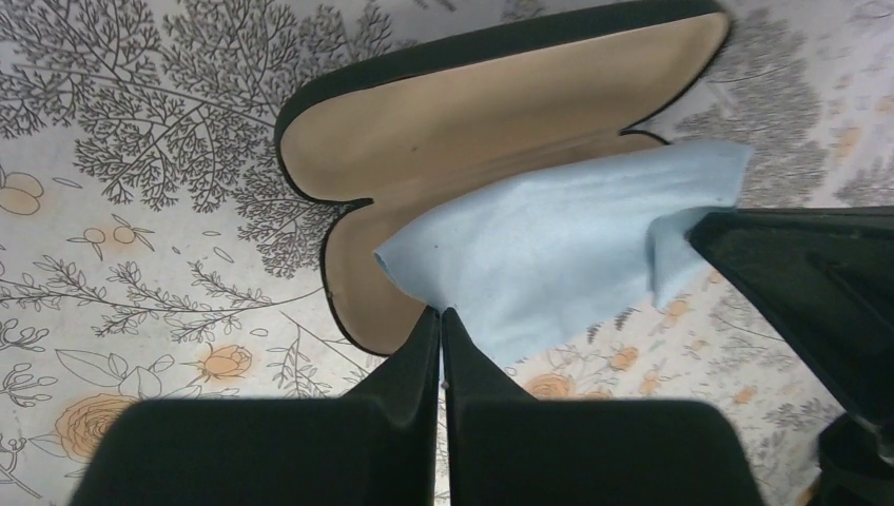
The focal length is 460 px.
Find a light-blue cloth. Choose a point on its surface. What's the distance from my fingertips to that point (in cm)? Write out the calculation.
Where the fingertips would meet: pixel (442, 315), depth ≈ 14.9 cm
Light-blue cloth: pixel (547, 250), depth ≈ 15.7 cm
Ahead = object depth − fingertip depth = 15.7 − 14.9 = 0.8 cm
Right of the fingertips ≈ 3.6 cm
Down from the fingertips ≈ -2.1 cm
Straight-line distance = √(ahead² + right² + down²) = √(0.8² + 3.6² + (-2.1)²) = 4.2 cm
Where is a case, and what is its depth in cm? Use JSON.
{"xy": [482, 105], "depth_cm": 16.0}
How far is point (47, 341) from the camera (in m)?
0.170
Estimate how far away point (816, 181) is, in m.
0.259
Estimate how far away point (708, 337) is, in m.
0.293
